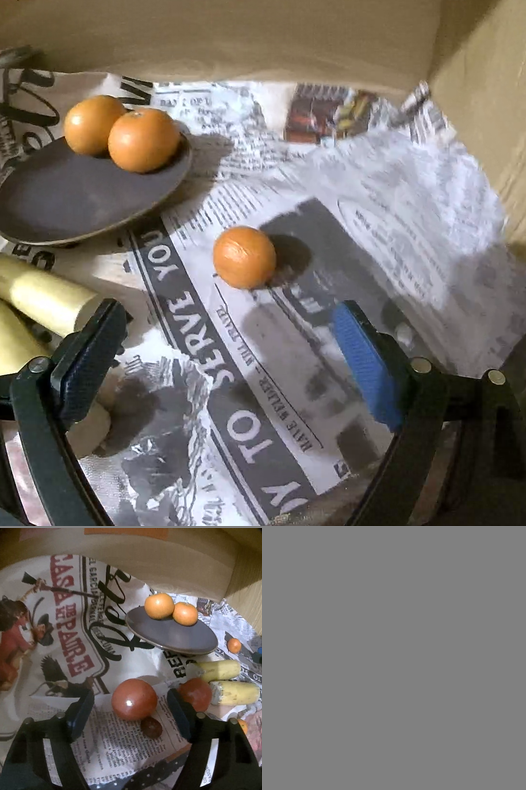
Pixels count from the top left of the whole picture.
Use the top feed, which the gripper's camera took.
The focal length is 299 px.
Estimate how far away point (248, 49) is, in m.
0.285
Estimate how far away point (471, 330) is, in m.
0.142
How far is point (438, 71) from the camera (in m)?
0.225
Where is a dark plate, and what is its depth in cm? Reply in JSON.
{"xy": [62, 202], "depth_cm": 23.7}
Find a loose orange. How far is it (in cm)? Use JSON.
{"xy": [244, 257], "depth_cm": 16.2}
